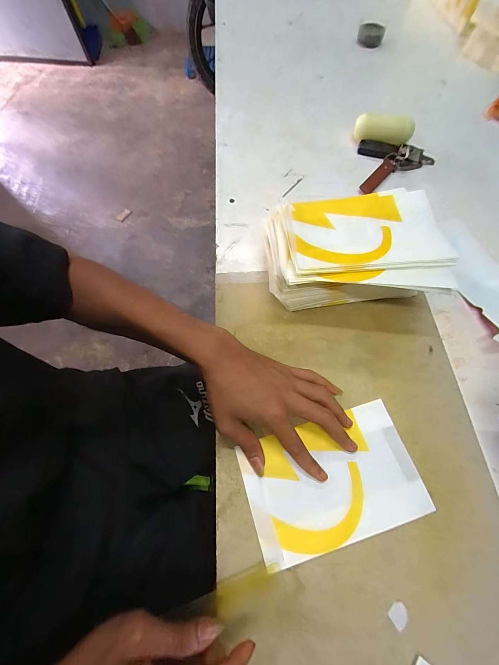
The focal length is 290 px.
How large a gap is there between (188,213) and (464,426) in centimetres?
143.2

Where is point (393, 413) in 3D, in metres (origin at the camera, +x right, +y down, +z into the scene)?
(0.161, 0.090, 0.320)

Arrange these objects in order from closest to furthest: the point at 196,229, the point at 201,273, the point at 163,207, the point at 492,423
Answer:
the point at 492,423, the point at 201,273, the point at 196,229, the point at 163,207

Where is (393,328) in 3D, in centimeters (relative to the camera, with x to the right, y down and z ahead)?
(18.1, -0.5, 36.2)

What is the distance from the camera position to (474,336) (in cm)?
35.8

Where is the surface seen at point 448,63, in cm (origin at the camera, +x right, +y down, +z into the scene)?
(40.0, -54.2, 57.7)

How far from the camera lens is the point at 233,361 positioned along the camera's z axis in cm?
28.8

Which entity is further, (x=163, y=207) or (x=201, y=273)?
(x=163, y=207)

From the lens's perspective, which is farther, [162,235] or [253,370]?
[162,235]

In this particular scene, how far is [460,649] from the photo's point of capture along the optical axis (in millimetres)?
240

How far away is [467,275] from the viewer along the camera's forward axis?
1.290ft

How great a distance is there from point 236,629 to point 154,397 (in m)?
0.27

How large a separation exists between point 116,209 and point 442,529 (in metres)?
1.78

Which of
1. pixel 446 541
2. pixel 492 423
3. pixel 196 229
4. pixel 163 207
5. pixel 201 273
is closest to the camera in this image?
pixel 446 541

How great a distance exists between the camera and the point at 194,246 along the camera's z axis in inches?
52.95

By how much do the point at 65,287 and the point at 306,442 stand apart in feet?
1.01

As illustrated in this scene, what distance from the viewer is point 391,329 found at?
0.36m

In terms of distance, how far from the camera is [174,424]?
0.42 m

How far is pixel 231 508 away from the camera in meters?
0.29

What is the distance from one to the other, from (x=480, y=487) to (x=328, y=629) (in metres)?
0.20

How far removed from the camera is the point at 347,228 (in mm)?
334

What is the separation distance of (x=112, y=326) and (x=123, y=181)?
1794mm

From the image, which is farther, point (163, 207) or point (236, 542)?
point (163, 207)
